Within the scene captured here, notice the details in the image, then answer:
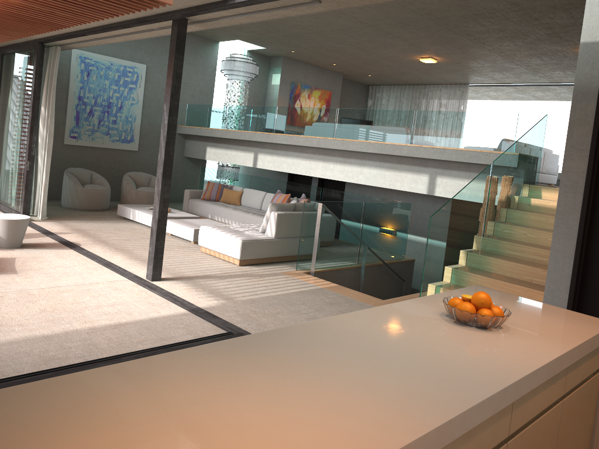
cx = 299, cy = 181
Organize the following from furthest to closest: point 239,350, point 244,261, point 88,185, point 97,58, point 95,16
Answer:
point 97,58, point 88,185, point 244,261, point 95,16, point 239,350

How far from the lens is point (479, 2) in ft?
26.7

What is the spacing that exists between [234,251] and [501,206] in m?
3.55

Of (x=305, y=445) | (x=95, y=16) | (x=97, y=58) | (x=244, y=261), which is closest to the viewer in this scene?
(x=305, y=445)

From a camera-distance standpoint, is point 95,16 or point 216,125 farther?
point 216,125

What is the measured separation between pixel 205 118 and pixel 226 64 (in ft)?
5.85

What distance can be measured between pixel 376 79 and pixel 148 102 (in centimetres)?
771

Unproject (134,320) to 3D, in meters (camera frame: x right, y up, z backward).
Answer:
(-1.46, -1.23, -4.58)

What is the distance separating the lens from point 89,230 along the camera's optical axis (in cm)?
828

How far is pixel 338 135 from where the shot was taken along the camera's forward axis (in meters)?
9.58

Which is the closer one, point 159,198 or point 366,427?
point 366,427

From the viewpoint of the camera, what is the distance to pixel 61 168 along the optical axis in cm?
1118

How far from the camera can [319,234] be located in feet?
24.3

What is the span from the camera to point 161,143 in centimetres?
576

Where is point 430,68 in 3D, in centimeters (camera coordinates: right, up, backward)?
(351, 303, -1386)

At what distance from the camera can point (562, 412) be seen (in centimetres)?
235

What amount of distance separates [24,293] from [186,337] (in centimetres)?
182

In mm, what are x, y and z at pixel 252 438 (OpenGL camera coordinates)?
(-116, -637, -1278)

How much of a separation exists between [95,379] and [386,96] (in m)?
16.9

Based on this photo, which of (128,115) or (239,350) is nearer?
(239,350)

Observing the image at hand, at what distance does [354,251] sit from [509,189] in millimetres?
2501

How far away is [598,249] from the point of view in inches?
163

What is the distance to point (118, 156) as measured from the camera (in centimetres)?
1207
